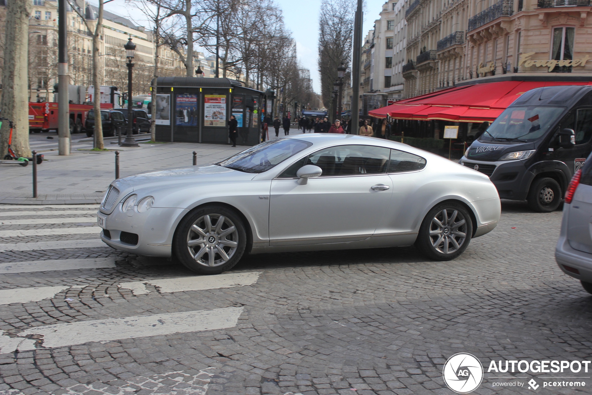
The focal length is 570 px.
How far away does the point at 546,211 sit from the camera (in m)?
11.2

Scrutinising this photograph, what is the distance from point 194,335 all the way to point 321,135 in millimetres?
3236

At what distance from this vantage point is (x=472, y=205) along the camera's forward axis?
6.66 metres

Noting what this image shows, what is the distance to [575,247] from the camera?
15.3 feet

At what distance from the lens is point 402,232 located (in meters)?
6.40

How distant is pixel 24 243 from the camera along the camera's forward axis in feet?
23.0

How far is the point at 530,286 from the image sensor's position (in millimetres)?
5629

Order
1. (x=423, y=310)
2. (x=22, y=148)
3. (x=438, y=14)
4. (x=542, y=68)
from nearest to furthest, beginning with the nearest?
(x=423, y=310), (x=22, y=148), (x=542, y=68), (x=438, y=14)

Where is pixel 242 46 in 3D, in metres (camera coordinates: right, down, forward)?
(-4.94, -14.04, 52.91)

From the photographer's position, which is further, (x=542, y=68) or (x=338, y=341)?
(x=542, y=68)

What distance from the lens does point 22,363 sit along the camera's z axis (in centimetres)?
359

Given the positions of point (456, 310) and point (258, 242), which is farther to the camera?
point (258, 242)

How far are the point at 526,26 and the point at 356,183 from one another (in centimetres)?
2602

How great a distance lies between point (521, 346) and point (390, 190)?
102 inches

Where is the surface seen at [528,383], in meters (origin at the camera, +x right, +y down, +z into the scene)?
(1.42, 1.13, 3.46)

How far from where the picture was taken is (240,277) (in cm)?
564

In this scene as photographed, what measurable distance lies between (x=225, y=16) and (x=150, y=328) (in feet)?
127

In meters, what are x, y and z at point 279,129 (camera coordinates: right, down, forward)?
(-1.88, -7.86, 65.88)

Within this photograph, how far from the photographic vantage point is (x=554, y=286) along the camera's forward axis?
5637 mm

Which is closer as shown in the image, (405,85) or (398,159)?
(398,159)

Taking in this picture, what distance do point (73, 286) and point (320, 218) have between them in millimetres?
2506

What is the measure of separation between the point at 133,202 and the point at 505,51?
29533 millimetres

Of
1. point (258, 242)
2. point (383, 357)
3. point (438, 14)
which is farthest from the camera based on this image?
point (438, 14)
